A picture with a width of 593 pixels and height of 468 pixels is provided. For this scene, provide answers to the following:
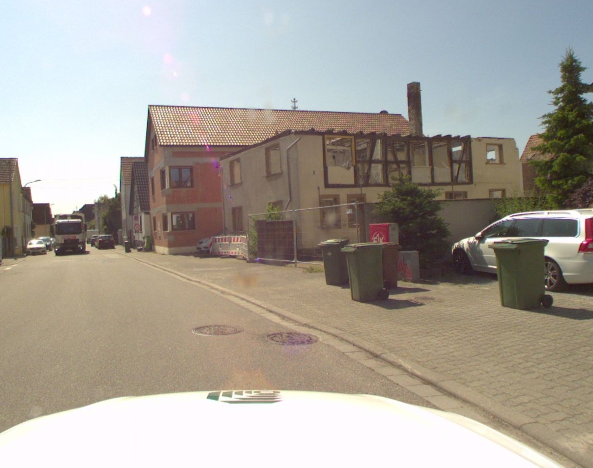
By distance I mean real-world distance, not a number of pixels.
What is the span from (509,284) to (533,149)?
898 centimetres

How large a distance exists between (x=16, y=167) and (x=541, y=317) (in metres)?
47.4

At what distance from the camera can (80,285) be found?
12.3 metres

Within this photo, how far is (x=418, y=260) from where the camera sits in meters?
11.1

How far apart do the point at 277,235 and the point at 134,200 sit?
87.8 feet

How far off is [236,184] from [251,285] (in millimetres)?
12682

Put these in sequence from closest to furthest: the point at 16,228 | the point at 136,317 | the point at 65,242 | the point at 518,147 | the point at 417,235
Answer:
1. the point at 136,317
2. the point at 417,235
3. the point at 518,147
4. the point at 65,242
5. the point at 16,228

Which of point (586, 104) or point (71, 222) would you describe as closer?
point (586, 104)

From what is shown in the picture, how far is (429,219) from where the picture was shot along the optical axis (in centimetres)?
1149

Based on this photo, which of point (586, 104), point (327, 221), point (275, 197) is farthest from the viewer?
point (327, 221)

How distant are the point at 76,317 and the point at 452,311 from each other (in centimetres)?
618

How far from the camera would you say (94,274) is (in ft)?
53.2

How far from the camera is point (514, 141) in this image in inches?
1017

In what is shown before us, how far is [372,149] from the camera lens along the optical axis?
20721mm

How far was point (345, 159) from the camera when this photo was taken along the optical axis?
2359 cm

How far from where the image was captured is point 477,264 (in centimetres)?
1142

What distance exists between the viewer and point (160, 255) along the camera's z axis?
28.6 meters

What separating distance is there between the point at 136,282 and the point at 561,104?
1405cm

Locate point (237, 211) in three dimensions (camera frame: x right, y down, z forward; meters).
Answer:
(-3.54, -1.30, 25.49)

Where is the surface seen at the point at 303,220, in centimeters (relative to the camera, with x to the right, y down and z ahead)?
(17, -57, 1880)

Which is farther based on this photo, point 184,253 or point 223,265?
point 184,253

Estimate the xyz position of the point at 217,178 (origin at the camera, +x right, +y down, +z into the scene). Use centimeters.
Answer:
(-547, -369, 2955)
